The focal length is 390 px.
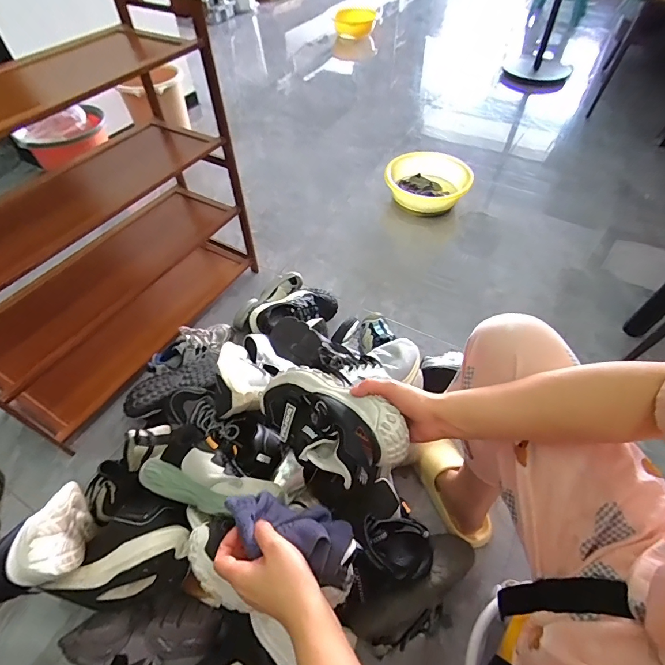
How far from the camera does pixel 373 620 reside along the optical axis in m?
0.622

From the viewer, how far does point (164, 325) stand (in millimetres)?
1109

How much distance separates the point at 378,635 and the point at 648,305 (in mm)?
935

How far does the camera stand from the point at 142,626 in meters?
0.584

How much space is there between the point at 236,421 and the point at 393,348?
0.311m

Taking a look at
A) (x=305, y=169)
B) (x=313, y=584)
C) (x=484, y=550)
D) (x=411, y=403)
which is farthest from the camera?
(x=305, y=169)

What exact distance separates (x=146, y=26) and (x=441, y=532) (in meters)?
1.137

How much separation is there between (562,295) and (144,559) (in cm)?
112.4

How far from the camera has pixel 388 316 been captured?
1.082 metres

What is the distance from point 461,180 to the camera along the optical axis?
1.367 metres

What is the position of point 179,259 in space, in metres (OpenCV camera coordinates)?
(-0.427, -0.205, 1.096)

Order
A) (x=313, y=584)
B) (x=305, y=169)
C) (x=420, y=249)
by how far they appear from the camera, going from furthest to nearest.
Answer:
(x=305, y=169) → (x=420, y=249) → (x=313, y=584)

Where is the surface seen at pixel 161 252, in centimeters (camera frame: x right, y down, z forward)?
(-46.3, -21.6, 106.2)

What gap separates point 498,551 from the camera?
0.721 metres

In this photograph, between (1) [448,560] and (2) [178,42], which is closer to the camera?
(1) [448,560]

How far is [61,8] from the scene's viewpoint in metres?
1.555

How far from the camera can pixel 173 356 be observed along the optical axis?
897mm

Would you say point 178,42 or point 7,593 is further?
point 178,42

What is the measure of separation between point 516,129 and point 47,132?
2364 mm

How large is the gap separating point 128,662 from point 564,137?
6.967 ft

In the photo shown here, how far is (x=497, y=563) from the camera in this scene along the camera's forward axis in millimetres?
715

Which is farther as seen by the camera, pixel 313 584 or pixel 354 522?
pixel 354 522

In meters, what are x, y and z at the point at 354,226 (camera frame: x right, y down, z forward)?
(0.072, -0.352, 1.308)
